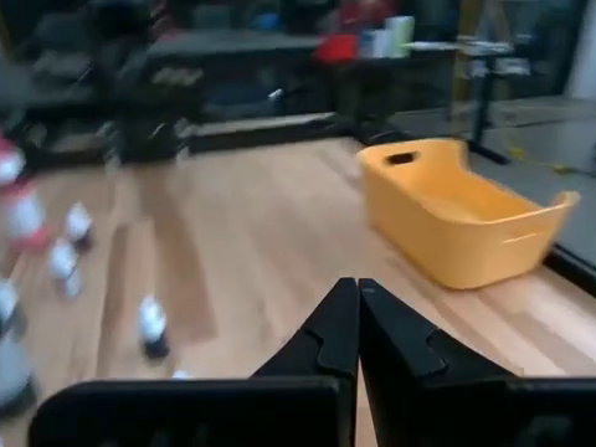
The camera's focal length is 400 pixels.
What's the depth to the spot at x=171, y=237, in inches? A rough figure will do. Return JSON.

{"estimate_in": 18}

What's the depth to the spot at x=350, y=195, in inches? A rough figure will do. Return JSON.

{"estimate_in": 22}

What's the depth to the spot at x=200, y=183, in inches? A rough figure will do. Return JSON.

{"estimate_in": 24}

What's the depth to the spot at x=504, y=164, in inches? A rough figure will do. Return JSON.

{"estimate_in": 117}

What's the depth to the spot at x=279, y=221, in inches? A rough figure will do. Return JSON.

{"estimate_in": 19}

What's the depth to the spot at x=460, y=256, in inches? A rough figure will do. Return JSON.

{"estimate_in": 13}

